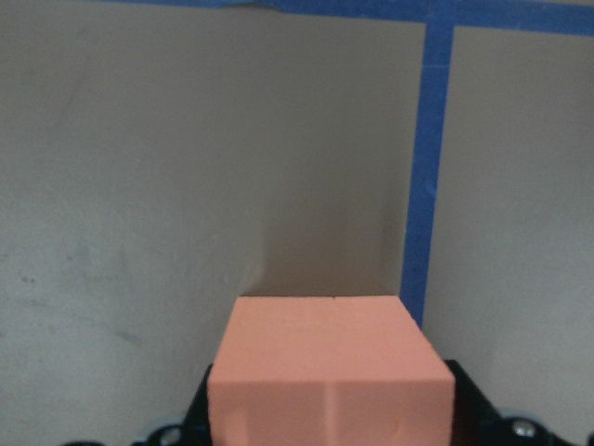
- The point at (437, 77) — depth? Give it in mm. Tell me briefly.
- 150 mm from the camera.
- Check whether the distance from the camera to the point at (146, 403) is below 400 mm.
- Yes
- How far is the point at (168, 217) from me, looking through this camera? Give it in mm. Tell me briefly.
- 157 mm.
- In the actual world, the point at (45, 301) is how far from the point at (383, 23)? Give it in mm. Tell me briefly.
- Looks like 158 mm.
- How far is the point at (383, 23) from where the picture was taken? Give it in mm. Answer in a sentence.
- It's roughly 146 mm from the lens.
